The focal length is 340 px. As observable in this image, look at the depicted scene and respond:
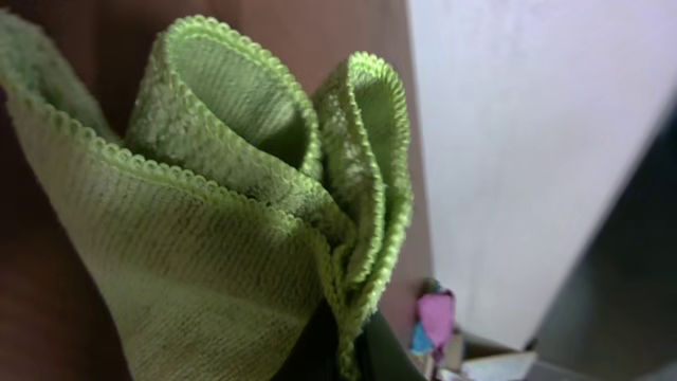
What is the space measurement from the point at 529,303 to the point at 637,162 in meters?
0.736

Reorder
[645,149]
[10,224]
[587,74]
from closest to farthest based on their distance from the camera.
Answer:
[10,224], [587,74], [645,149]

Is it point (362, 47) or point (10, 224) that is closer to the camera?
point (10, 224)

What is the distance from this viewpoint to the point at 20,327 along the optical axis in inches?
4.44

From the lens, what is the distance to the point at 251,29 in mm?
195

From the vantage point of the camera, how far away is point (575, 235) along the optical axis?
82.9 centimetres

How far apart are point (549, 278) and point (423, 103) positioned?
75.9cm

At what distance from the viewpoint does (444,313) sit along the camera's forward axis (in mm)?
930

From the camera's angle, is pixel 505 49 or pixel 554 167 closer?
pixel 505 49

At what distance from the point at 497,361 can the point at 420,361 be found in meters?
0.882

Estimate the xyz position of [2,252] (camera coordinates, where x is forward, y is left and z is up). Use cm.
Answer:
(10.6, 10.6, -1.9)

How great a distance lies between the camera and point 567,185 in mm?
705

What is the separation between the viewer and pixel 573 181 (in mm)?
689

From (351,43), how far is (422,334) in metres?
0.805

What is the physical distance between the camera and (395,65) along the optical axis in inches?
17.61

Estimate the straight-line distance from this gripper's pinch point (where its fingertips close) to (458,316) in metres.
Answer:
1.549

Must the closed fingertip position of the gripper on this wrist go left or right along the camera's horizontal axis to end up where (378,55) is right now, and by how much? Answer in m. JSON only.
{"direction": "right", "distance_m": 0.042}

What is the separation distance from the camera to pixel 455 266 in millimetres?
1116

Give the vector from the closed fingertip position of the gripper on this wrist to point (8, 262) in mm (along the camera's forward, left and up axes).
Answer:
(12, 104, 11)

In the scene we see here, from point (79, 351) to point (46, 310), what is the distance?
0.023 meters

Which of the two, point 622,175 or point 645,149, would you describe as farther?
point 622,175

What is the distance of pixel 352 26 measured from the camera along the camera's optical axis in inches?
12.52

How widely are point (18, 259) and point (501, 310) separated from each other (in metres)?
1.451

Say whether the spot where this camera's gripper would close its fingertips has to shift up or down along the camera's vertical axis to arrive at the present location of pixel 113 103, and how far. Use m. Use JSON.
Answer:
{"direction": "up", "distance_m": 0.068}

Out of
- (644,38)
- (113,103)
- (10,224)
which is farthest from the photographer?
(644,38)

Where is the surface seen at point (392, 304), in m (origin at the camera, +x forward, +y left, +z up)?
(0.622, -0.093, -0.205)

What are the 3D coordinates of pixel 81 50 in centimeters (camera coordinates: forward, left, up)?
(11.9, 9.1, 4.9)
